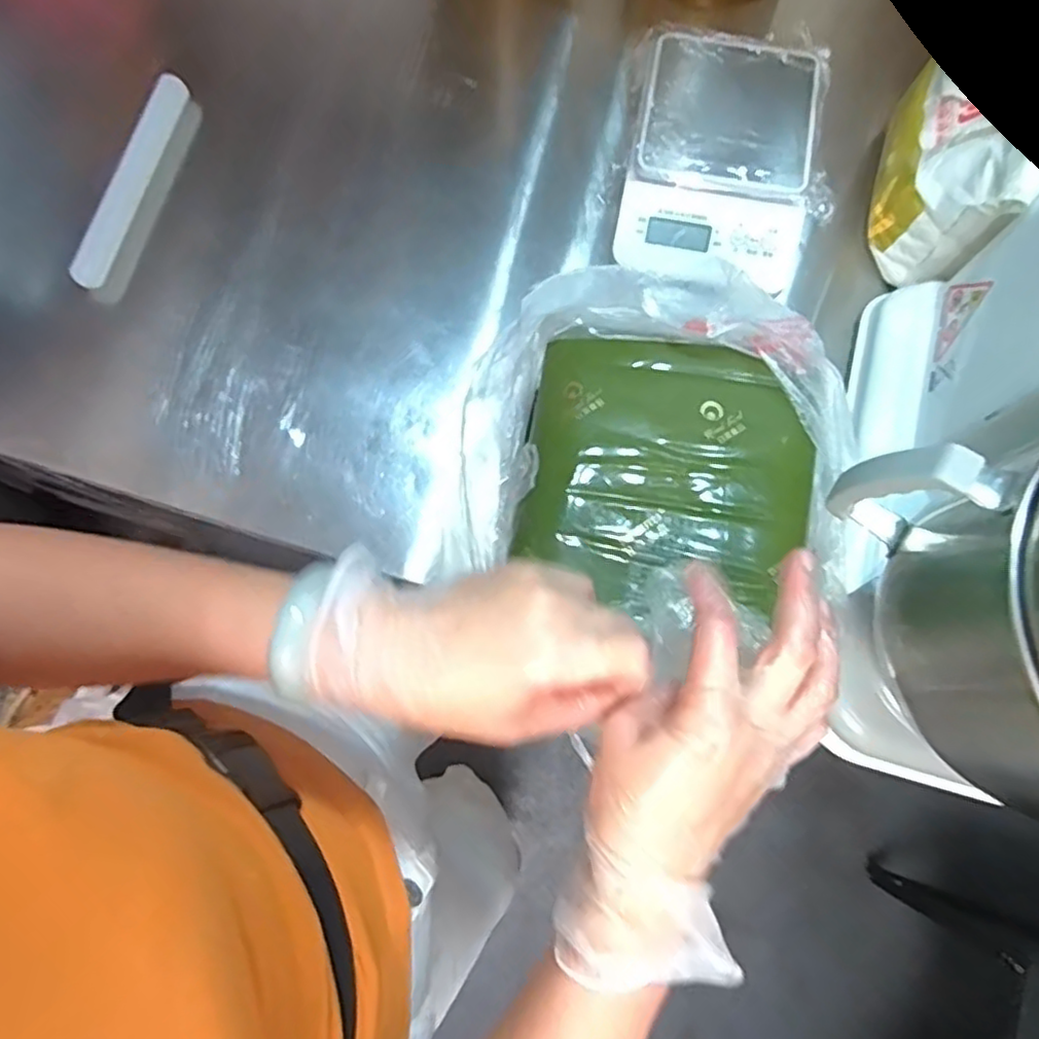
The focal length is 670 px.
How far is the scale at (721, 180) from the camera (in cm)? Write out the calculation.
Edges: (742, 37), (696, 278)
Physical size ≈ 21.7 cm
Apparent size = √((742 - 696)² + (278 - 37)²) = 245 px
Distance = focal length × physical size / apparent size = 670 × 21.7 / 245 = 59.3 cm
